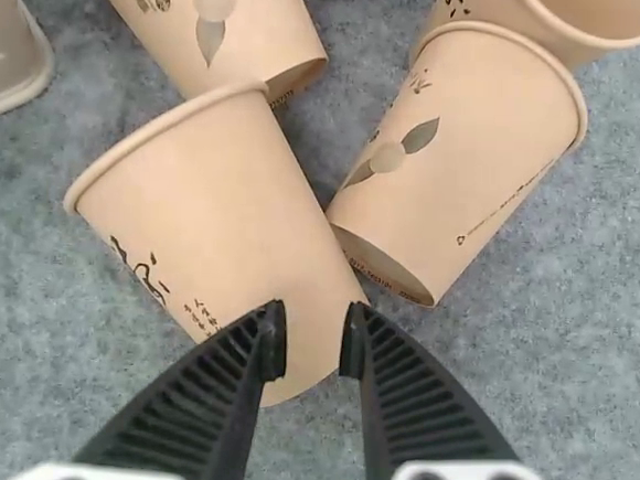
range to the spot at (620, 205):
253 millimeters
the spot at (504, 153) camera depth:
166 millimeters
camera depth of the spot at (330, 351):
150 millimeters
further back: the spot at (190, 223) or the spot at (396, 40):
the spot at (396, 40)
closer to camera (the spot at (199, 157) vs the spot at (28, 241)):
the spot at (199, 157)
